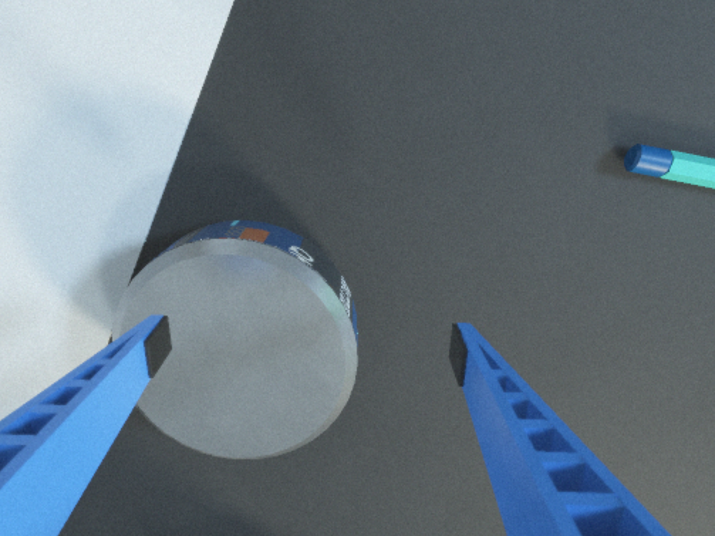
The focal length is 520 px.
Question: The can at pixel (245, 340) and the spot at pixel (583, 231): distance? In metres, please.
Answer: 0.129 m

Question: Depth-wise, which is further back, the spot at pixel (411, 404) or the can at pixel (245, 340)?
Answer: The spot at pixel (411, 404)

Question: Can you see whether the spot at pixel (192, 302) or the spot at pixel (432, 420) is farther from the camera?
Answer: The spot at pixel (432, 420)

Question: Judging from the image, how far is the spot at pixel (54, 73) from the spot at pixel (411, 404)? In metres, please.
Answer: 0.181 m

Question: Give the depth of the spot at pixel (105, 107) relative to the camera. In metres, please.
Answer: 0.179 m

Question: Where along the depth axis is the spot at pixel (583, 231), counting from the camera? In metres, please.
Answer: 0.195 m

